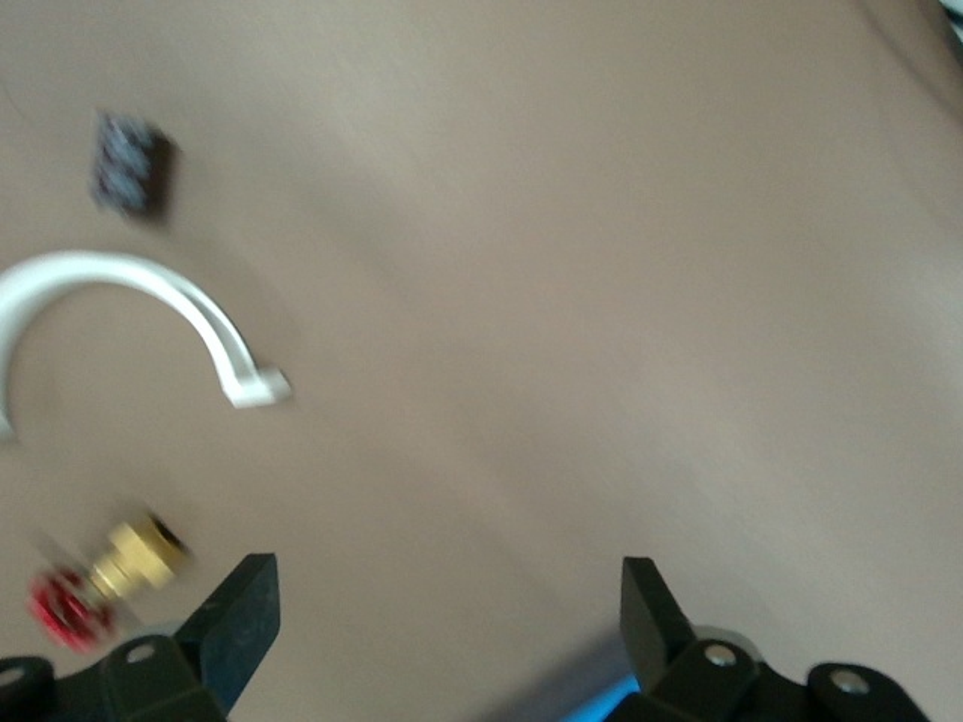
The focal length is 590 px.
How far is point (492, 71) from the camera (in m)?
0.318
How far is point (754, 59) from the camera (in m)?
0.318
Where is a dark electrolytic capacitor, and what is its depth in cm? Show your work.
Location: (131, 161)
Endpoints: (125, 215), (137, 120)
Apparent size = √((137 − 125)² + (215 − 120)²) = 96 px
Actual size ≈ 5.0 cm
Depth = focal length × actual size ÷ apparent size = 590 × 5.0 ÷ 96 = 30.7 cm
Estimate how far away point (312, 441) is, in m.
0.355
